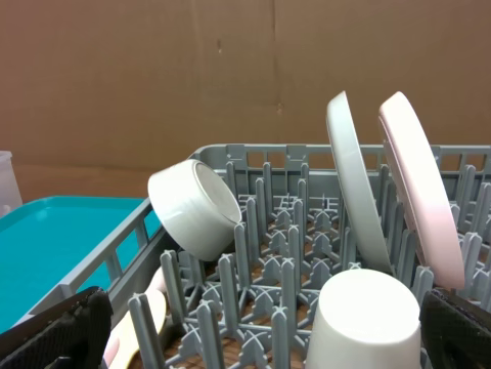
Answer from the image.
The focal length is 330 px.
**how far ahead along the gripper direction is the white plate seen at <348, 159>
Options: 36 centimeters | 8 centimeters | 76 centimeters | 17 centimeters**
17 centimeters

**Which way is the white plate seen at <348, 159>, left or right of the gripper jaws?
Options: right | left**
right

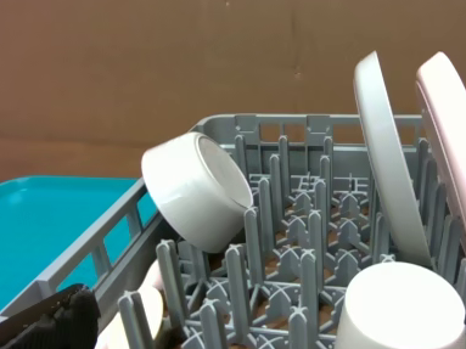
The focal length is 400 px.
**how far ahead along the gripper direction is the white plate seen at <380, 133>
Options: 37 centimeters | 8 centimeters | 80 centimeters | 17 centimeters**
17 centimeters

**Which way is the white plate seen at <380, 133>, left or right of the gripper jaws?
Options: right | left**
right

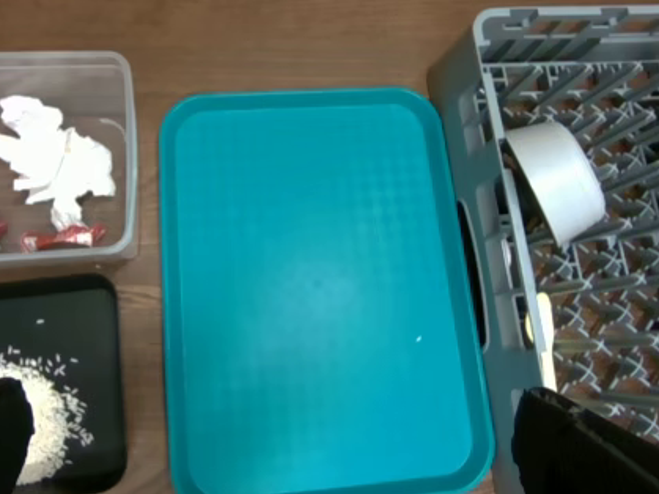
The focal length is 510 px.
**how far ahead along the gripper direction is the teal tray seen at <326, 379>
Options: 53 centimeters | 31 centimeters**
31 centimeters

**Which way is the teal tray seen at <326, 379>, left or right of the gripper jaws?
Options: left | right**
right

